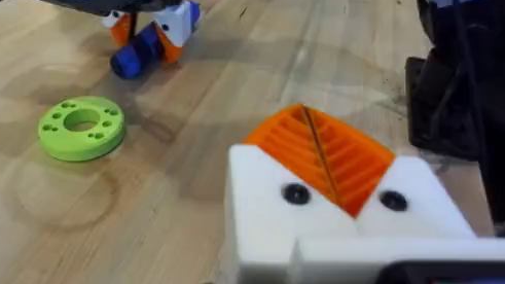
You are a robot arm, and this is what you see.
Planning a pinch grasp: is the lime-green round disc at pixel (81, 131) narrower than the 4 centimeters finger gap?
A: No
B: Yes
A
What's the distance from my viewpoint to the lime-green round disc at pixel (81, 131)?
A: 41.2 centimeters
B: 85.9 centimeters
A
